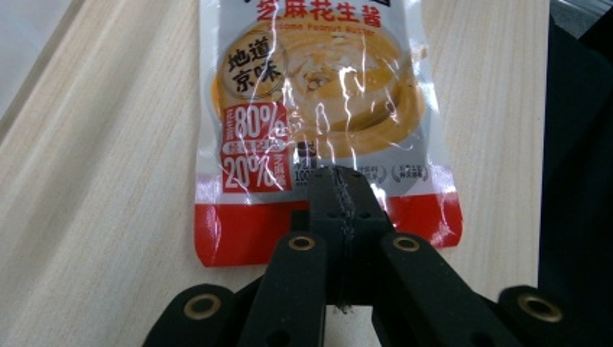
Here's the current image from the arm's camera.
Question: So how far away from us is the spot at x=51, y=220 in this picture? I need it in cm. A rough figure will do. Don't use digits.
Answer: ten centimetres

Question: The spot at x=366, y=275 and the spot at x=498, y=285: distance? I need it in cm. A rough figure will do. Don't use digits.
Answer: eight centimetres

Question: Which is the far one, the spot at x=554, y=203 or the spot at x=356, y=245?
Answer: the spot at x=554, y=203

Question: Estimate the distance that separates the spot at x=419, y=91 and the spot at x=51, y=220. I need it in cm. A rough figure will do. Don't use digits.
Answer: fourteen centimetres

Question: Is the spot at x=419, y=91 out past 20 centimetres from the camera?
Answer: no

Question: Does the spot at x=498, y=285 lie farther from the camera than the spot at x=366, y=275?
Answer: yes

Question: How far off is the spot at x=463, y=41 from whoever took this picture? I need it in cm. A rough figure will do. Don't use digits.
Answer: fifteen centimetres

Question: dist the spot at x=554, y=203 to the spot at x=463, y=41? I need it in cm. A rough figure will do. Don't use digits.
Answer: fourteen centimetres

